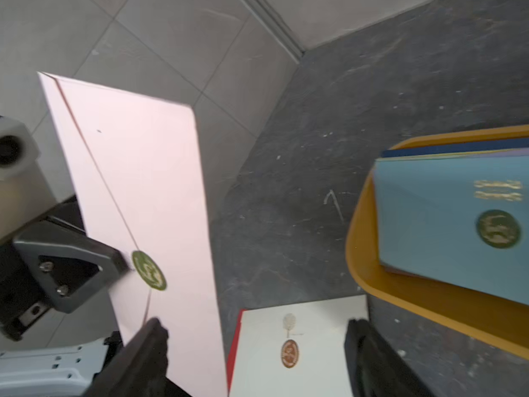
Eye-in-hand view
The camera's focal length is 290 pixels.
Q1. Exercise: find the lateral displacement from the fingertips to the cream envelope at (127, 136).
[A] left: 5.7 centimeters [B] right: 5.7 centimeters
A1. [A] left: 5.7 centimeters

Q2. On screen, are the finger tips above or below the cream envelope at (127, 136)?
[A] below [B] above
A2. [A] below

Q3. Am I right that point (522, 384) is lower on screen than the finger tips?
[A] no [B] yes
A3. [B] yes

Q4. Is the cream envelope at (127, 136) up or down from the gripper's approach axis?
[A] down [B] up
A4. [B] up

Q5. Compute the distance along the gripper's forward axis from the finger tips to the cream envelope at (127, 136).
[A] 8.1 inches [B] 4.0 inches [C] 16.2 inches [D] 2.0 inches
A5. [D] 2.0 inches

